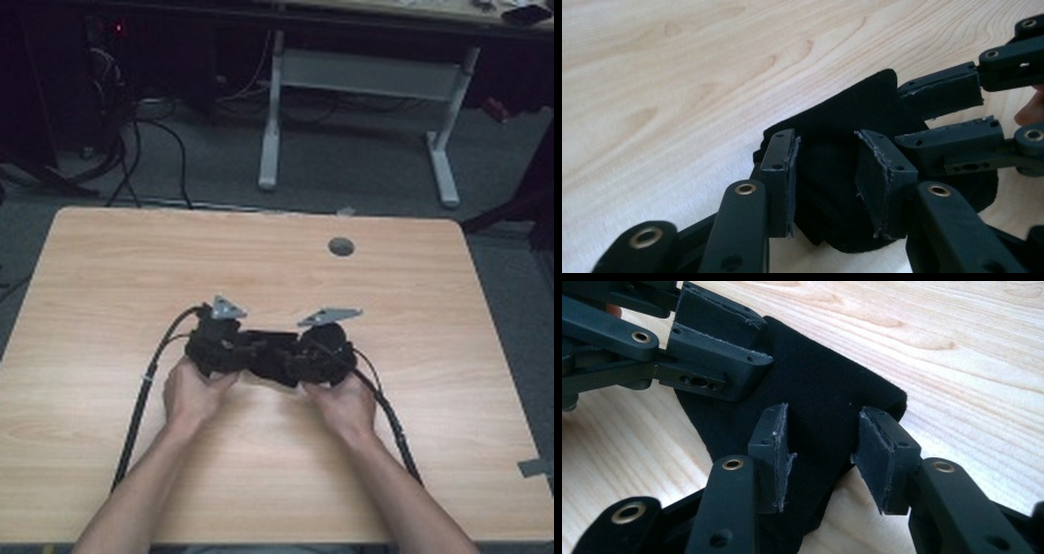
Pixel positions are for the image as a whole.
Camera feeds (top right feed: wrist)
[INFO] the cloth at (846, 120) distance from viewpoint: 10.2 centimetres
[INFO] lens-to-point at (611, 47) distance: 15.4 centimetres
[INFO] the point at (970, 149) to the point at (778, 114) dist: 9.8 centimetres
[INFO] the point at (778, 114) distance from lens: 14.8 centimetres
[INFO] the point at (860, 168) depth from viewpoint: 9.6 centimetres
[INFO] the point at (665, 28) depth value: 17.1 centimetres
